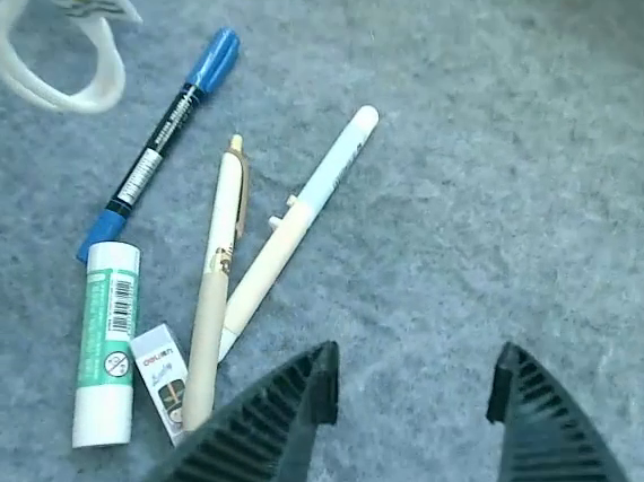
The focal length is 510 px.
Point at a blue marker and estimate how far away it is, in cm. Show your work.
Location: (165, 137)
Endpoints: (82, 260), (235, 34)
Span in the image = √((235 - 82)² + (260 - 34)²) = 273 px
Physical span ≈ 13.8 cm
Depth = focal length · physical span / span in the image = 510 · 13.8 / 273 = 25.8 cm
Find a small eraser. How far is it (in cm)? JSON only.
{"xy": [158, 368], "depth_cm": 19.9}
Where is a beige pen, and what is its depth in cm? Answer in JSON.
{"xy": [215, 273], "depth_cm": 21.3}
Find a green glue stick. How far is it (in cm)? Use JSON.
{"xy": [103, 339], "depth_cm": 19.8}
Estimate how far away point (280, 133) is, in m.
0.253
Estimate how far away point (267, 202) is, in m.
0.239
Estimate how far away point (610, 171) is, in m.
0.249
